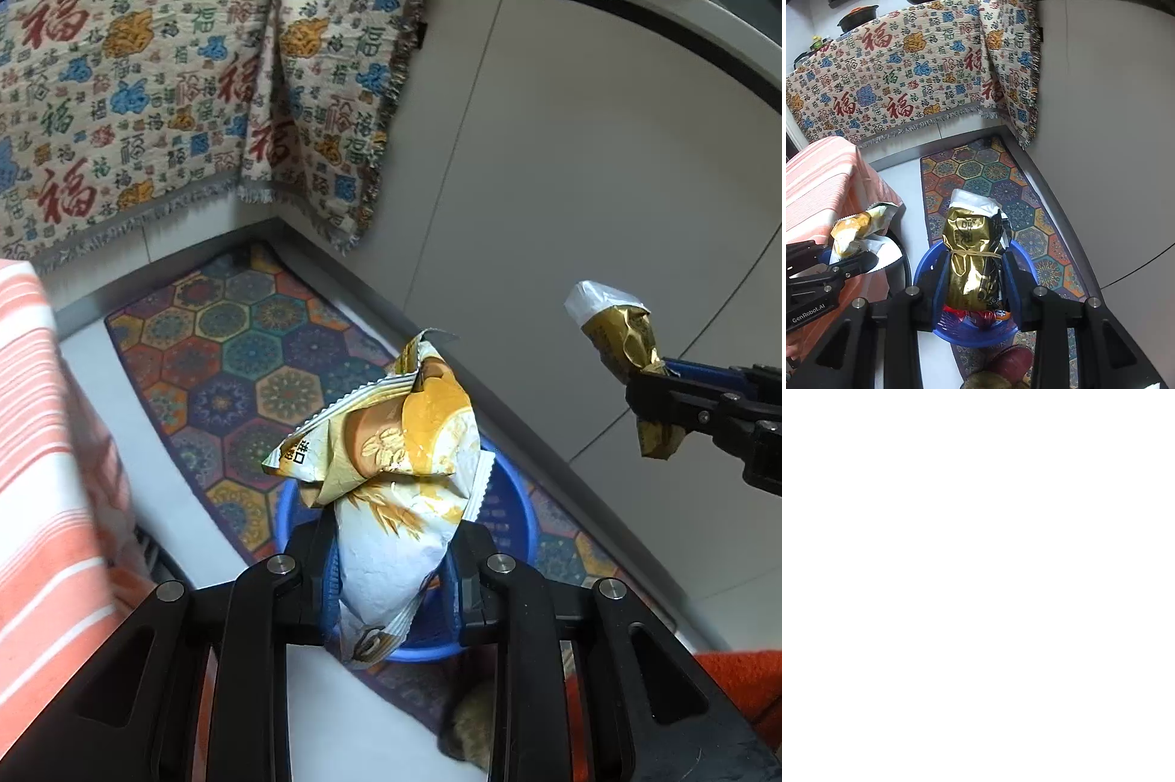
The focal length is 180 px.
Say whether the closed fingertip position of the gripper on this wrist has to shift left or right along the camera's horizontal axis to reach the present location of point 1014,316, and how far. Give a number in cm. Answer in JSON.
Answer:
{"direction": "right", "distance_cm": 1.9}

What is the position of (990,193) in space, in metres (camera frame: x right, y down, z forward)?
(0.043, -0.005, 0.788)

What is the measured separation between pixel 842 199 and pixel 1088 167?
0.526m

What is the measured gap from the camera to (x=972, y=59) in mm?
624

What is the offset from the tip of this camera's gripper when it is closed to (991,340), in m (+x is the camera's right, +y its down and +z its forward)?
(0.026, 0.212, 0.124)

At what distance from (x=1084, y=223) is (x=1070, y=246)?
165mm

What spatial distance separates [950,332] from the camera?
1.002 ft

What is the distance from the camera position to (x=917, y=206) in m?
0.787

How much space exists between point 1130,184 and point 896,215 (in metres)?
0.843

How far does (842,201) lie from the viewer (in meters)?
0.249

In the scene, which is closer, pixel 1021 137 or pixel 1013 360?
pixel 1013 360

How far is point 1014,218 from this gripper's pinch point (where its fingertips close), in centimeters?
59.0

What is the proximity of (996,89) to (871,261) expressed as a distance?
30.61 inches

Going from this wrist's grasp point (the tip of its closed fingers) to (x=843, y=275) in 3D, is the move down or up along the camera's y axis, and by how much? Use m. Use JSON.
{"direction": "down", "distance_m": 0.023}

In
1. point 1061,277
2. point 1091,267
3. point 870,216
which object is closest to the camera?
point 870,216

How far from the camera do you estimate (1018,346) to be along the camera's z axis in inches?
15.27

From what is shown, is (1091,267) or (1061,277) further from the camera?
(1061,277)

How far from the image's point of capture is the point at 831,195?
9.05 inches

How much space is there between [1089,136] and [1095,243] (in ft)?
0.910

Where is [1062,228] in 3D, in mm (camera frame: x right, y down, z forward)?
(306, 121, 628)

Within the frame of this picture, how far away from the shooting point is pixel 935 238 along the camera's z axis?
2.221 ft

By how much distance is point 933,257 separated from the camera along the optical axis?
0.387m

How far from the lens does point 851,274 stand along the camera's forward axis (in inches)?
4.82

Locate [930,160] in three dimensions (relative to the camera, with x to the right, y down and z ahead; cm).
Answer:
(-27.6, -19.0, 97.8)

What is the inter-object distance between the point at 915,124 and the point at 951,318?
80.9cm

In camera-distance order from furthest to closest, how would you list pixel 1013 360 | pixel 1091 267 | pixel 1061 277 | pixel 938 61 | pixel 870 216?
1. pixel 938 61
2. pixel 1061 277
3. pixel 1091 267
4. pixel 1013 360
5. pixel 870 216

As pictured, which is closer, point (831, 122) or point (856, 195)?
point (856, 195)
